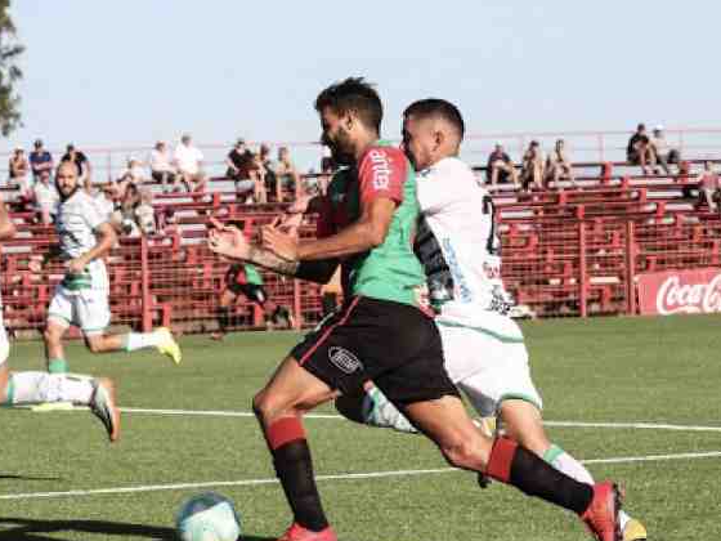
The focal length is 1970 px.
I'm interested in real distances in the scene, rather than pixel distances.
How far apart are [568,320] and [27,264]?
34.9ft

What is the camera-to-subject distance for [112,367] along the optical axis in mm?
26785

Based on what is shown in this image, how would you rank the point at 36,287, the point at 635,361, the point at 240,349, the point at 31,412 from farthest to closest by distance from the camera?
the point at 36,287 > the point at 240,349 > the point at 635,361 > the point at 31,412

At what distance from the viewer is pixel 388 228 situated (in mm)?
7605

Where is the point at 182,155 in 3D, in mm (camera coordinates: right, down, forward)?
(-3838, -2480, 42468)

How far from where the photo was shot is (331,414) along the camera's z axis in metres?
16.8

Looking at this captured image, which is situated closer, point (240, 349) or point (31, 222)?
point (240, 349)

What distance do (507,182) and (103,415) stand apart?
33.4 m

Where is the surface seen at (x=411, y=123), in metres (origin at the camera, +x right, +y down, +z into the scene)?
(0.23, -0.66, 8.80)

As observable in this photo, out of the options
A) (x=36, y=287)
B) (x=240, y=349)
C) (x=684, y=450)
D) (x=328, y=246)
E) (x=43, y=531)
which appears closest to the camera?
(x=328, y=246)

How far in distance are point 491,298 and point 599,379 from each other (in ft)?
39.1

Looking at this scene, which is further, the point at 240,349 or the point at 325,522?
the point at 240,349

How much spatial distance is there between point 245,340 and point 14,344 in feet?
14.7

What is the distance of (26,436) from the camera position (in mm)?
15503

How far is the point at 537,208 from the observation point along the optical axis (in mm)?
42969

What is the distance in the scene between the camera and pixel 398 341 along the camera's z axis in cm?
767

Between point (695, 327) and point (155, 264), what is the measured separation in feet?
34.0

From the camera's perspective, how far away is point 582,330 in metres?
33.6

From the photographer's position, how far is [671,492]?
10.3 m

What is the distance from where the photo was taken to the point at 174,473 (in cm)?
1215

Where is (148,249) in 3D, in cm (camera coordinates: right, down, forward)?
(-397, -40, 3696)

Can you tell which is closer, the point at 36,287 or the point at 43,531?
the point at 43,531

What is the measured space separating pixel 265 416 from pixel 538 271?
32480 millimetres
